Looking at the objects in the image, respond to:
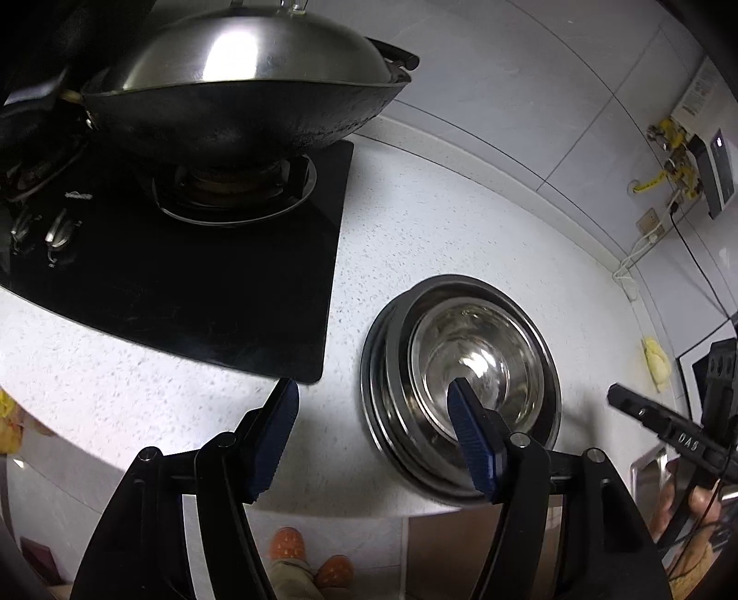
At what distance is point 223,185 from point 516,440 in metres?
0.315

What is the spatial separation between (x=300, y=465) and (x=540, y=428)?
199mm

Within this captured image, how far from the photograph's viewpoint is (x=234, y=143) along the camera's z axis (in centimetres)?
15.0

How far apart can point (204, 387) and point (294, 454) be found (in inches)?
3.11

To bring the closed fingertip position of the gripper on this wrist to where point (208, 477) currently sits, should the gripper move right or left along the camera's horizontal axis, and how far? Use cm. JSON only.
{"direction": "left", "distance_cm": 4.2}

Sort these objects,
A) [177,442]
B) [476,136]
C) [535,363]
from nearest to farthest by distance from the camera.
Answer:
[177,442] → [535,363] → [476,136]

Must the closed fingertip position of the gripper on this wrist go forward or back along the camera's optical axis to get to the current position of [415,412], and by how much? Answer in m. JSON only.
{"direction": "forward", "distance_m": 0.047}

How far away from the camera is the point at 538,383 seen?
0.708ft

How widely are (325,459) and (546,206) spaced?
2.261ft

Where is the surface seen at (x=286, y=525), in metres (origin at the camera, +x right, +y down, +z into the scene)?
(-0.056, 0.143, 0.145)

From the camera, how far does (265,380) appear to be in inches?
7.56

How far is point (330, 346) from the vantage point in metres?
0.225

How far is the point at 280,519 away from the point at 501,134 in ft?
2.143

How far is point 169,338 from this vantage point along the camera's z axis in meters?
0.174

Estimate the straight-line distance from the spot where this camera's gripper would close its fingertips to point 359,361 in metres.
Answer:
0.098

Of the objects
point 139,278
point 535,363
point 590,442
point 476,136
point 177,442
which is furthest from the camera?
point 476,136

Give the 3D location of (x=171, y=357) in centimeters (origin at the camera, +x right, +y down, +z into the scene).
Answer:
(-14.7, 3.4, 17.1)

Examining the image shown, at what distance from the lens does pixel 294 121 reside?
148 millimetres

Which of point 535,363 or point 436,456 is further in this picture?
point 535,363

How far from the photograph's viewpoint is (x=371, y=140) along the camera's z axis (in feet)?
1.492

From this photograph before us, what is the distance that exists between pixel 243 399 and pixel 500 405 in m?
0.207

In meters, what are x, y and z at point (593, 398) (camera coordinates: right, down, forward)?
(0.348, 0.135, 0.326)

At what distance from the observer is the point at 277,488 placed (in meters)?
0.156

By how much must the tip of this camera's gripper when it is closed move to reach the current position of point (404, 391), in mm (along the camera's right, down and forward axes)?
(23, 18, 52)

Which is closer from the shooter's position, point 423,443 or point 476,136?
point 423,443

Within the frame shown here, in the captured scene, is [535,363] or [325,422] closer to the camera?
[325,422]

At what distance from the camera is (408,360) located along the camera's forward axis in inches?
7.89
